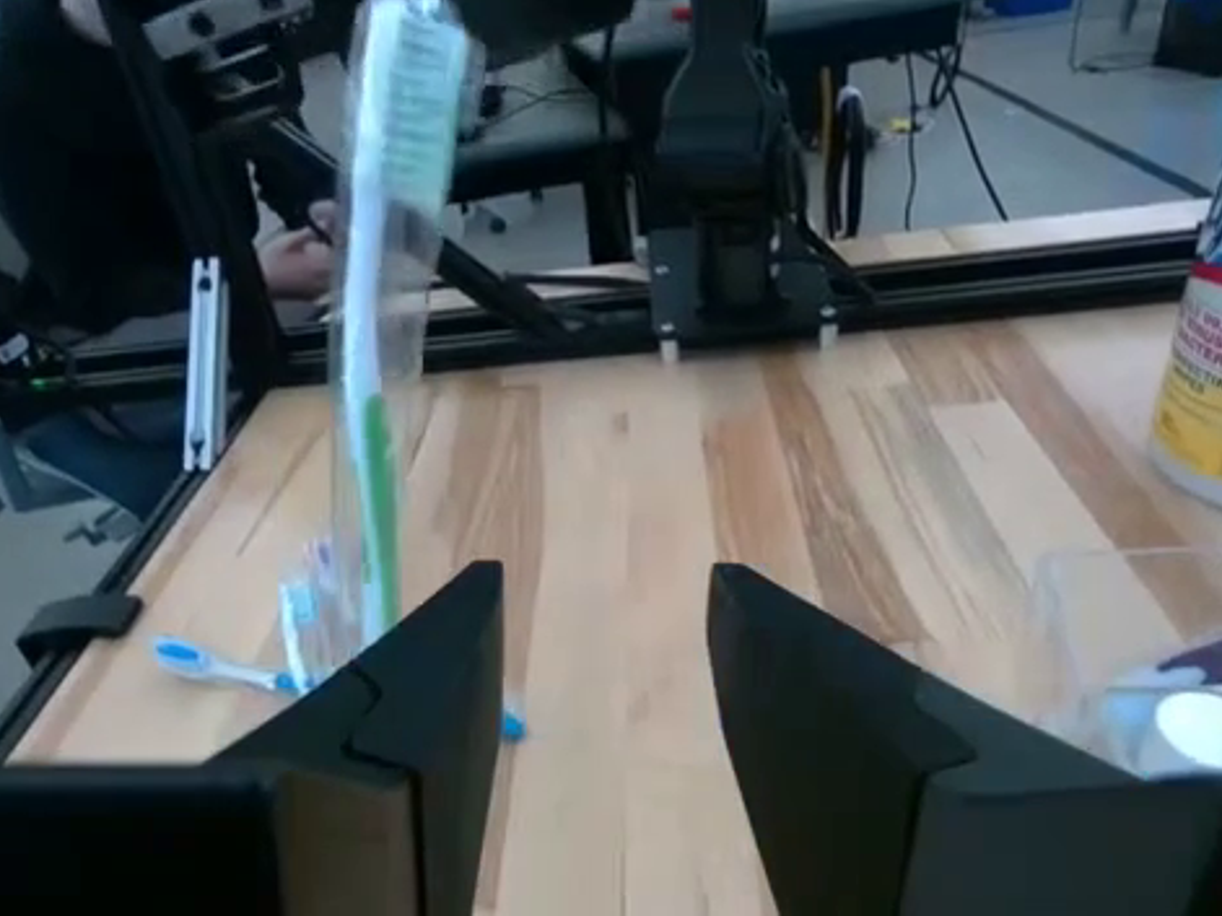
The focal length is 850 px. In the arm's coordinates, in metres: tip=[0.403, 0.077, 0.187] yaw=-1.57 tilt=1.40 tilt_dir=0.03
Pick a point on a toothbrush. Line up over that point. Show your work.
Toothbrush: pixel (190, 660)
Going straight down, the gripper lands: below the picture
Offset right in the picture ≈ -0.200 m
Offset up in the picture ≈ 0.201 m
Picture right, in the arm's axes = (cos(yaw), sin(yaw)) = (cos(-1.57), sin(-1.57)) = (0.001, -1.000)
Picture up, in the arm's axes = (-sin(yaw), cos(yaw)) = (1.000, 0.001)
Move = offset right * picture right + offset up * picture up = -0.200 * (0.001, -1.000) + 0.201 * (1.000, 0.001) = (0.201, 0.200) m
New position = tip + move = (0.403, 0.077) + (0.201, 0.200) = (0.604, 0.277) m
Distance to move = sqrt(0.201^2 + 0.200^2) = 0.284 m
Lined up already (within 0.02 m)? 0.284 >= 0.02, so no
